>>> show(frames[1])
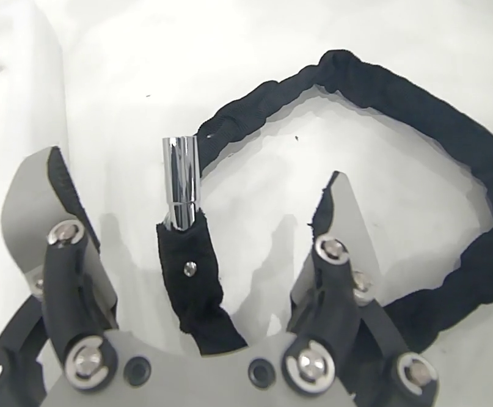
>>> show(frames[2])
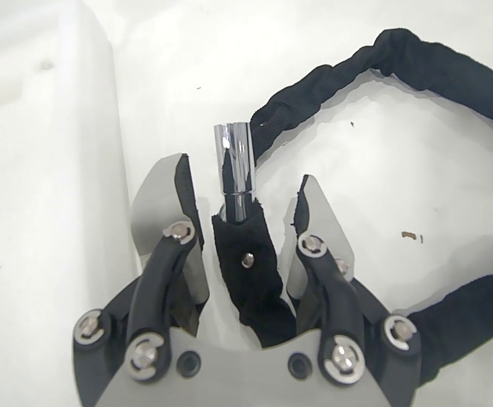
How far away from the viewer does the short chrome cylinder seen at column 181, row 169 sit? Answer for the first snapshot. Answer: 122 millimeters.
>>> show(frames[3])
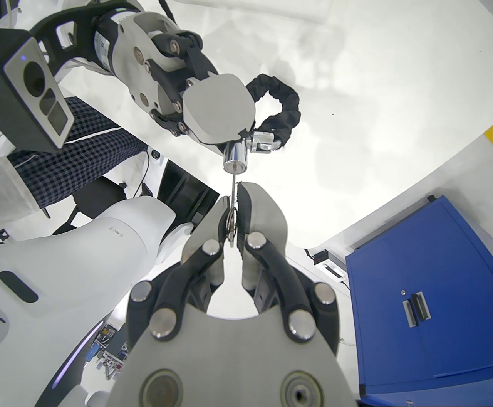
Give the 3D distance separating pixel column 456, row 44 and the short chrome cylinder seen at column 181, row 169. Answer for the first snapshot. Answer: 266 millimeters.
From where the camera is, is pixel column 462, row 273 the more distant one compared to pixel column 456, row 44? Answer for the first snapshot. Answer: Nope.
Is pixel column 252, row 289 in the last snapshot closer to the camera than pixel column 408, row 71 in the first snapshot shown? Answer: Yep.
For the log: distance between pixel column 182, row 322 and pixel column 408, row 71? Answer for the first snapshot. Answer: 241 millimeters.
